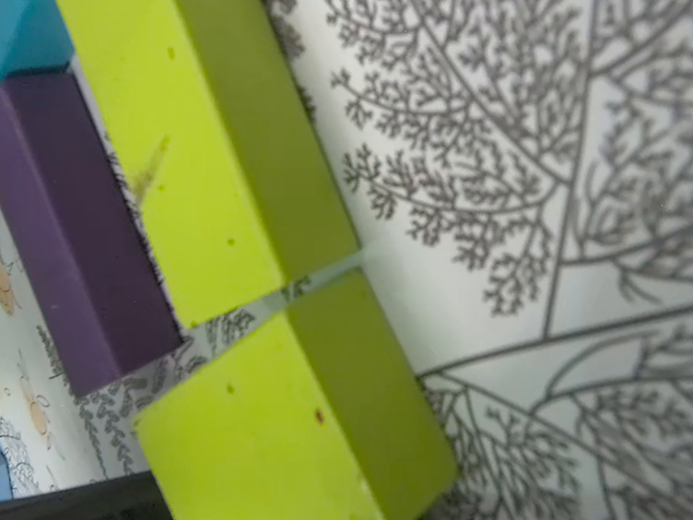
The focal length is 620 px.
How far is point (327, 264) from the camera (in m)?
0.08
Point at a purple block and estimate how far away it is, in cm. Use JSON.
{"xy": [111, 325], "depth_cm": 11.0}
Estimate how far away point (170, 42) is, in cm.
7.4
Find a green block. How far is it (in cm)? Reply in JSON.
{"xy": [217, 148], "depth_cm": 7.3}
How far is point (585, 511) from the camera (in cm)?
7.0
